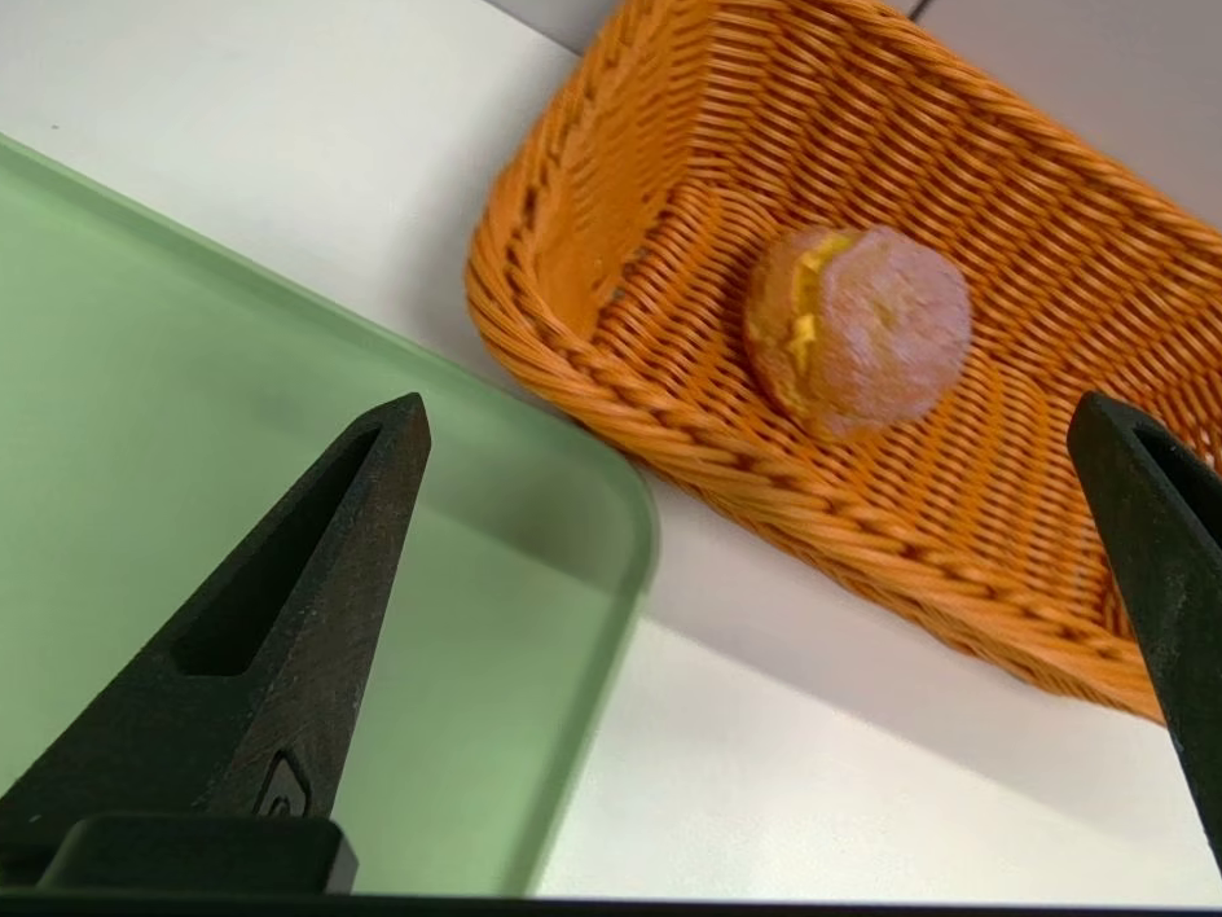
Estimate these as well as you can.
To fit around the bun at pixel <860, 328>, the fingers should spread 73 mm.
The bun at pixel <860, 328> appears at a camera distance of 261 mm.
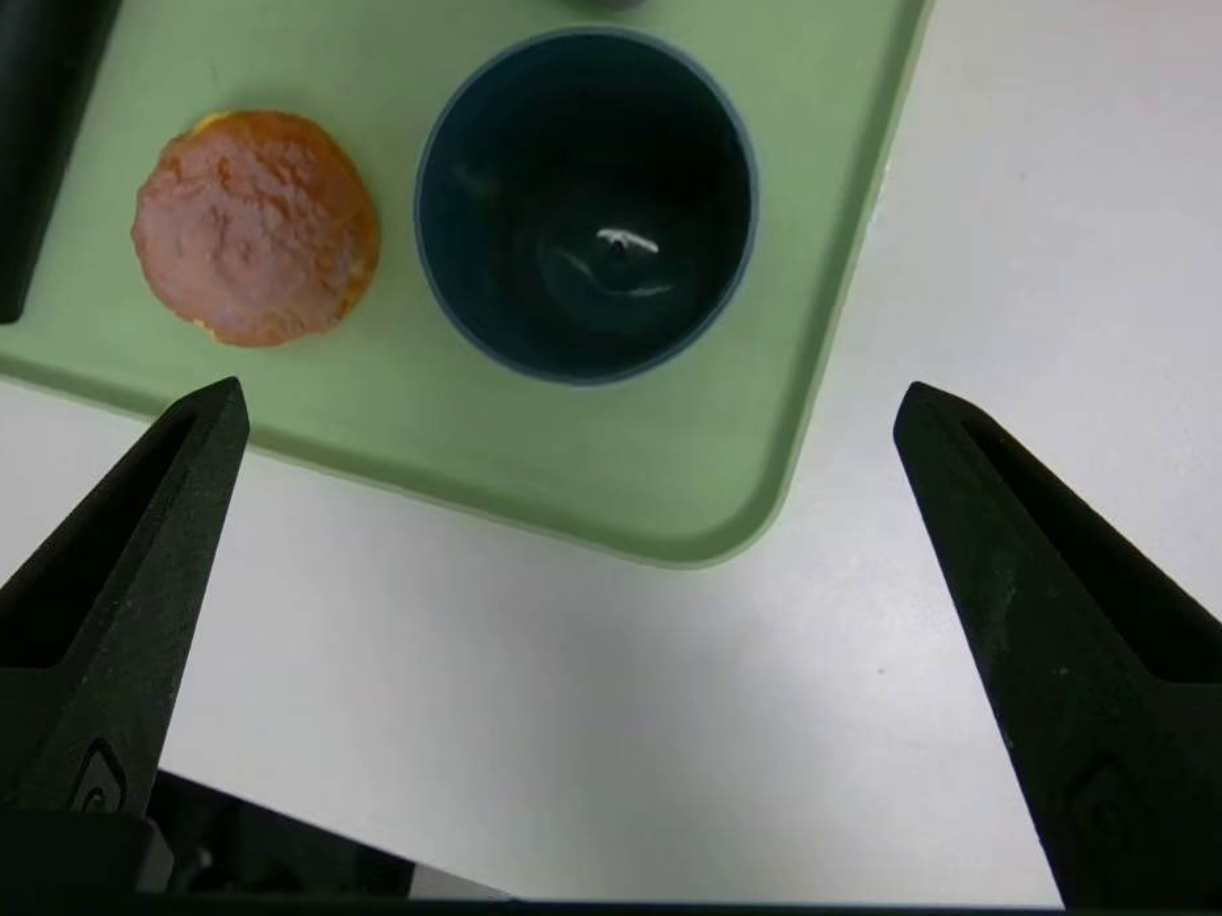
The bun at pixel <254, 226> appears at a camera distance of 238 mm.
